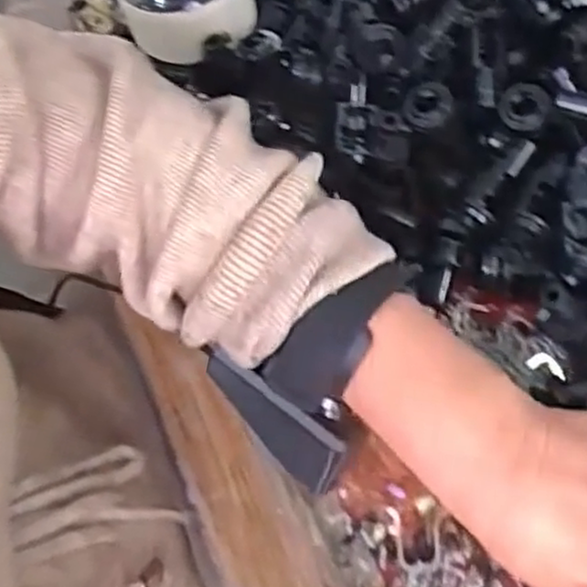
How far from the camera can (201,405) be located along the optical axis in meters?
0.365

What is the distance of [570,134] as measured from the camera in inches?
13.69

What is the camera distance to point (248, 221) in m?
0.260

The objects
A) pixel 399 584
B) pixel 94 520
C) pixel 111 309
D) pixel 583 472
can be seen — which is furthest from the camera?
pixel 111 309

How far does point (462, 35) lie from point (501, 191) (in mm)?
89

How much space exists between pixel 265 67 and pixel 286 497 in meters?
0.231

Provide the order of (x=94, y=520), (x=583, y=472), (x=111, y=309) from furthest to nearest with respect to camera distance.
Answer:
(x=111, y=309)
(x=94, y=520)
(x=583, y=472)

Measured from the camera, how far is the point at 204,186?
0.263 m

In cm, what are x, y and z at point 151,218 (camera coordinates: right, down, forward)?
(-5.1, -2.9, 27.4)

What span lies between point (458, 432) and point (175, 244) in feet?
0.393

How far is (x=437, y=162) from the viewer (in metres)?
0.387

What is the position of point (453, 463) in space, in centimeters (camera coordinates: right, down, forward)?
(5.7, 5.9, 26.0)

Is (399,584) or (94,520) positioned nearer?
(94,520)

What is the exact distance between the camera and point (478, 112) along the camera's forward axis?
1.283 feet

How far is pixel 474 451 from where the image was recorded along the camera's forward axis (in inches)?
10.05

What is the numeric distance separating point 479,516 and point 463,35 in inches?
9.56

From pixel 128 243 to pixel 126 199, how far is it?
0.059 ft

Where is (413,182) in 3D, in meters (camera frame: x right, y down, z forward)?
(0.066, -0.061, 0.388)

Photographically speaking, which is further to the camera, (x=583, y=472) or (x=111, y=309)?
(x=111, y=309)

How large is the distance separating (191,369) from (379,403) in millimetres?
134

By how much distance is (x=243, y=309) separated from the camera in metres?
0.266

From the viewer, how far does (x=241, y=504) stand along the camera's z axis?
34.2 centimetres

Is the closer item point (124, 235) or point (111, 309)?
point (124, 235)
